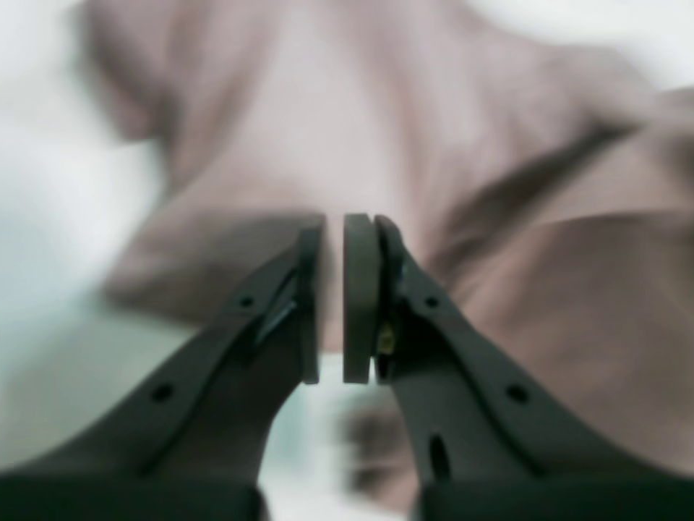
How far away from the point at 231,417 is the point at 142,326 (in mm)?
75

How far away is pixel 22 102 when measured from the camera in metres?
0.151

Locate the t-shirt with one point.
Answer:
(525,289)

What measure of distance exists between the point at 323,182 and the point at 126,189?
77 mm

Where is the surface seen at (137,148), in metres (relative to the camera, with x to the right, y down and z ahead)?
(-0.085, -0.045, 0.159)

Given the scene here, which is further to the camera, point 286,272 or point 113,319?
point 113,319

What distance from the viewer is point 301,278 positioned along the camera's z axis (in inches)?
3.64

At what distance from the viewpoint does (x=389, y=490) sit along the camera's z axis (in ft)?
0.410

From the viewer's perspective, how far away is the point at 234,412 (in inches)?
2.88

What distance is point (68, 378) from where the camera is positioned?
118 mm

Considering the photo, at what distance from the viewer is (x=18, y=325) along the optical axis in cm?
12.0

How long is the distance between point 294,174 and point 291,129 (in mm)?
18

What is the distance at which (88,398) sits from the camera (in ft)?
0.384

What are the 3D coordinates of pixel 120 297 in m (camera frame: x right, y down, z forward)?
(-0.076, 0.012, 0.131)

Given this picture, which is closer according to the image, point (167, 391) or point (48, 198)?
point (167, 391)

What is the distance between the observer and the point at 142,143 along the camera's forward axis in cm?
16.0

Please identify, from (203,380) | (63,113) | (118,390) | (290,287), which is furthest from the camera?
(63,113)

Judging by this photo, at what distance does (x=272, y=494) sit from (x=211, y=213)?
0.297 ft
